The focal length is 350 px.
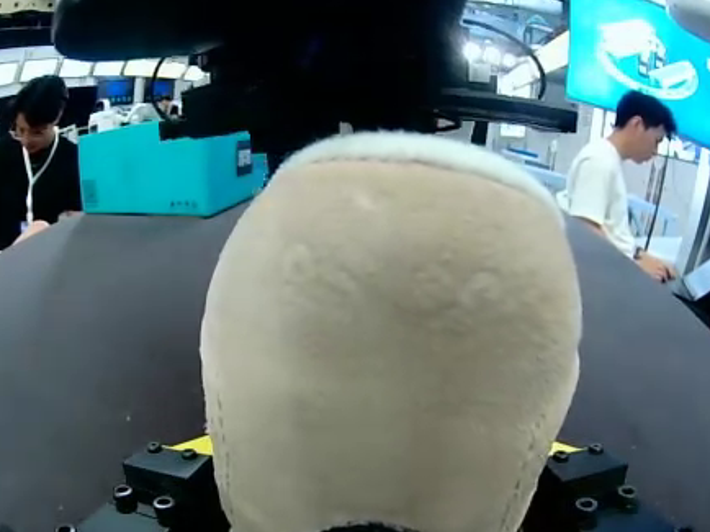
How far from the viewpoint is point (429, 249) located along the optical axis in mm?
48

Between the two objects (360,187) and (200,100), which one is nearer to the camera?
(360,187)

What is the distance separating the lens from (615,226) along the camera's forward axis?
93.8cm

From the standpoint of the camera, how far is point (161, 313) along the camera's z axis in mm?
217

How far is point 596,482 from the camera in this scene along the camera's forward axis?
0.053 meters

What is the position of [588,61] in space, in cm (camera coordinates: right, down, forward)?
(100.1, -95.1, 108.1)

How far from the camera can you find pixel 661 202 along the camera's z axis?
74.65 inches

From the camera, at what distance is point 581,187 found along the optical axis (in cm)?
93.0

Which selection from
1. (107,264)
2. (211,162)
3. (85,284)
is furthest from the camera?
(211,162)

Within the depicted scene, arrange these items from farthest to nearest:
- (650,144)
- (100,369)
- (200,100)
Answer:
(650,144)
(100,369)
(200,100)

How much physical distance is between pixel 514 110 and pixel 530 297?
64 mm

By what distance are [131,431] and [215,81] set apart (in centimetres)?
14.7

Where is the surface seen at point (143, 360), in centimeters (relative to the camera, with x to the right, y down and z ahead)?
(-12.4, 5.1, 16.9)

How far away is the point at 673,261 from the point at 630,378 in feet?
6.124

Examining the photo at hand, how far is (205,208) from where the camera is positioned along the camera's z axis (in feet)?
1.420

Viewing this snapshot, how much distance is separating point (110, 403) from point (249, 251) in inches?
6.00

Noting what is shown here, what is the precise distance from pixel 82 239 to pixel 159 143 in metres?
0.166

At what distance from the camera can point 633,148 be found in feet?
2.750

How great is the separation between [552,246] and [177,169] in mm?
477

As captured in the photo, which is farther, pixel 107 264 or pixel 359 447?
pixel 107 264

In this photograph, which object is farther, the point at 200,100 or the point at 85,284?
the point at 85,284

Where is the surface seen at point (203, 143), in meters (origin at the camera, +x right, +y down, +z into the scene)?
(-0.195, -0.161, 0.397)

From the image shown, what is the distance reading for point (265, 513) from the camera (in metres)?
0.051
